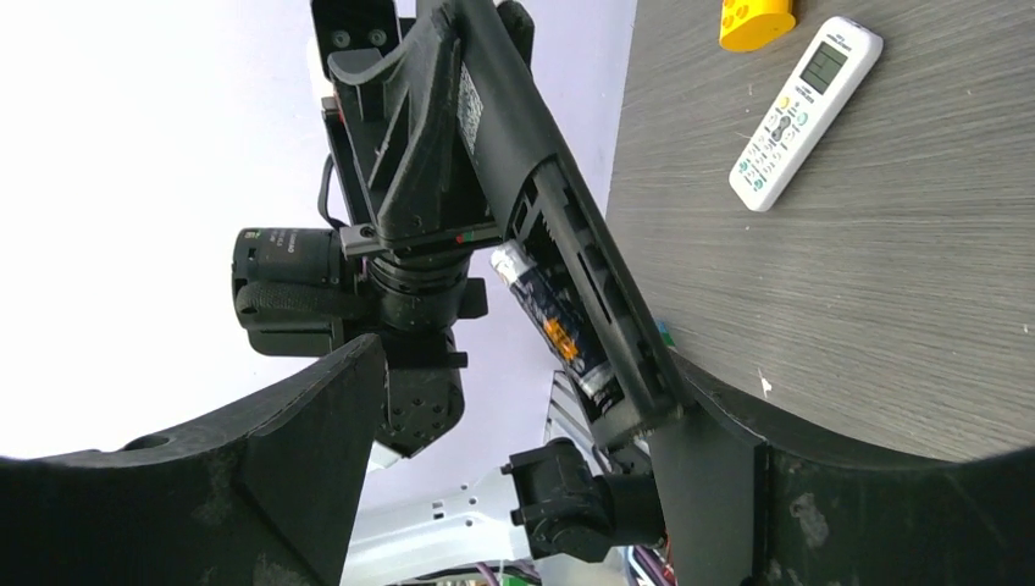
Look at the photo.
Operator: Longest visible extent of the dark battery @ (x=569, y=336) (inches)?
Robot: close to 1.8 in
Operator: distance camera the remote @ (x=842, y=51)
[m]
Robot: The depth is 0.331 m.
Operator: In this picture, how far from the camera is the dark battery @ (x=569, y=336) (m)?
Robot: Close to 0.121 m.
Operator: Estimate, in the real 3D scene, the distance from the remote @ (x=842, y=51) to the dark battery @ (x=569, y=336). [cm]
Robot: They're about 32.9 cm apart.
